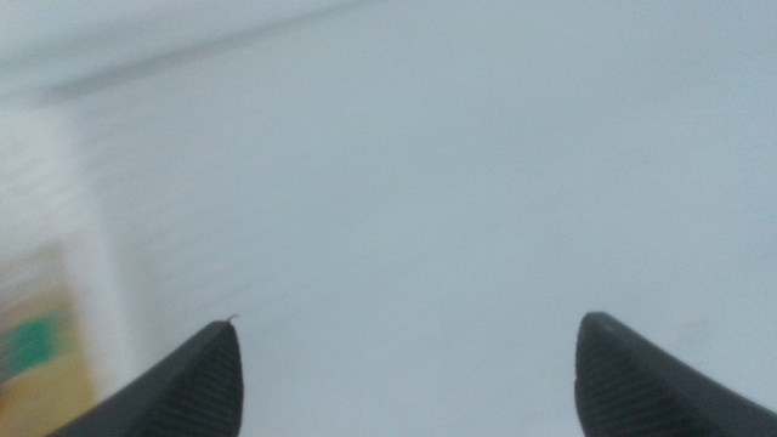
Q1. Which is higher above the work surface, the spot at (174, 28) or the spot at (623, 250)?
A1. The spot at (174, 28)

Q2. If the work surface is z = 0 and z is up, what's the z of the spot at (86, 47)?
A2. Roughly 44 millimeters

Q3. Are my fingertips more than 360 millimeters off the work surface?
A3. No

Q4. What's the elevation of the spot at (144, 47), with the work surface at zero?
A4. Roughly 27 millimeters

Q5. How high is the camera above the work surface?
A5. Roughly 403 millimeters

